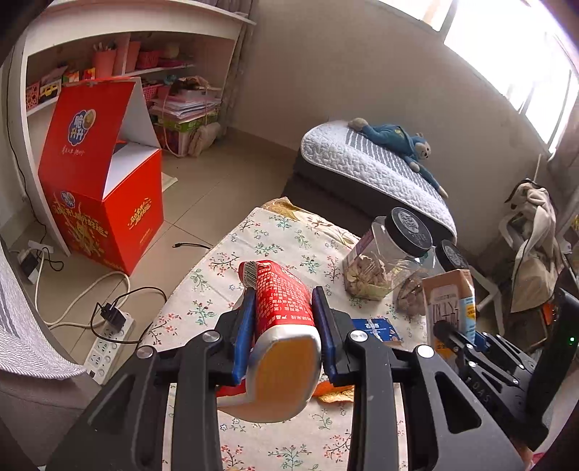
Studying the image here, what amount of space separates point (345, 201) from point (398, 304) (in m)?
0.358

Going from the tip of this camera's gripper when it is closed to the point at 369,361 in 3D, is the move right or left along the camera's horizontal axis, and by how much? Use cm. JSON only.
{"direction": "right", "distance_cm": 2.8}

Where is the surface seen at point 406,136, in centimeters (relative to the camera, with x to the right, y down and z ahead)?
(49.5, -42.2, 74.3)

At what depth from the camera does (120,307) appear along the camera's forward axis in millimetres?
462

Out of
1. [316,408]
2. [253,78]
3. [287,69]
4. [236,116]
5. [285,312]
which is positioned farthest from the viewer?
[236,116]

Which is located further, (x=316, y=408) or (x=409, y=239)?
(x=409, y=239)

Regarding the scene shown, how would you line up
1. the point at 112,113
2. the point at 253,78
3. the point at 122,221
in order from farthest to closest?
the point at 253,78 > the point at 122,221 > the point at 112,113

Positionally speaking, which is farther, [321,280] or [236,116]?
[236,116]

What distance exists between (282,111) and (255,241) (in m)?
0.945

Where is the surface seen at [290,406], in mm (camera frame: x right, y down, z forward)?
(2, 78, 84)

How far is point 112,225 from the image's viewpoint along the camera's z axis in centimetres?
39.4

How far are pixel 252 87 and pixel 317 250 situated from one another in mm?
1043

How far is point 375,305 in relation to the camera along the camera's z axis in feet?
1.321

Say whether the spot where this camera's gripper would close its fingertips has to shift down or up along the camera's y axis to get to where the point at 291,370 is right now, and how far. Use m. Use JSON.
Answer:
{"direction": "down", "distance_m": 0.017}

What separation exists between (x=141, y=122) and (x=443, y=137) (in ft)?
4.239

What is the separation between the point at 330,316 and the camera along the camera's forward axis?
0.091m

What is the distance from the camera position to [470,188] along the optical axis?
37.60 inches

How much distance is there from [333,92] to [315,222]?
0.842 metres

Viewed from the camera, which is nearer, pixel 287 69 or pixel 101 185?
pixel 101 185

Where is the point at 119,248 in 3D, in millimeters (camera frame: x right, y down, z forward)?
(-415, 21, 448)

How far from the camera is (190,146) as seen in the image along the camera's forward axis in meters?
0.981

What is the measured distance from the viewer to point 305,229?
466 mm

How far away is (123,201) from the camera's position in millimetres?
414

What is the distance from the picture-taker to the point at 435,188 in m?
0.680

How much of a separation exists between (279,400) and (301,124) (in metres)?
1.219

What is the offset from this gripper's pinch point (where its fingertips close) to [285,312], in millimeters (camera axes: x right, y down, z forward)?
(0, -4, -40)

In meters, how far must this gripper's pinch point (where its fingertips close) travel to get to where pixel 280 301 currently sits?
0.032
